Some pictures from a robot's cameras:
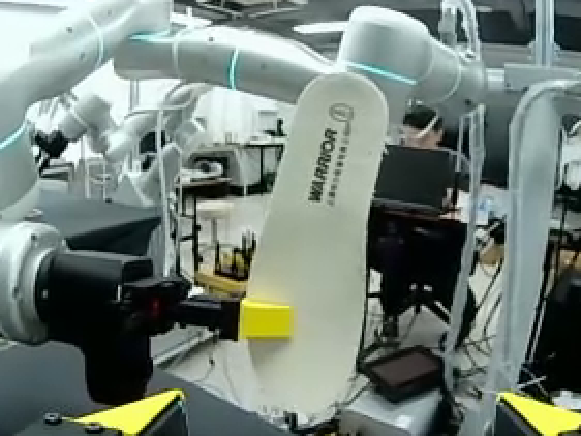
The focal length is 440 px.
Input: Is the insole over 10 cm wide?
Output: no
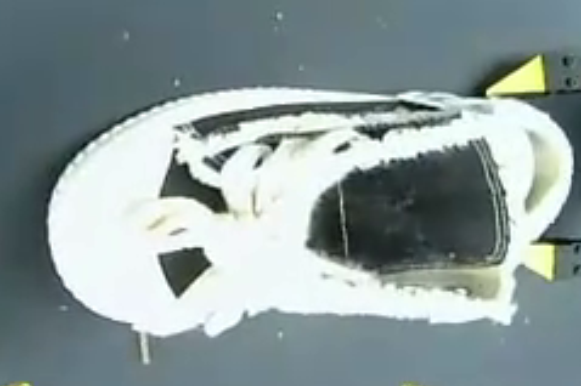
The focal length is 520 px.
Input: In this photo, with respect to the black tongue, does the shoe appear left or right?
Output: left
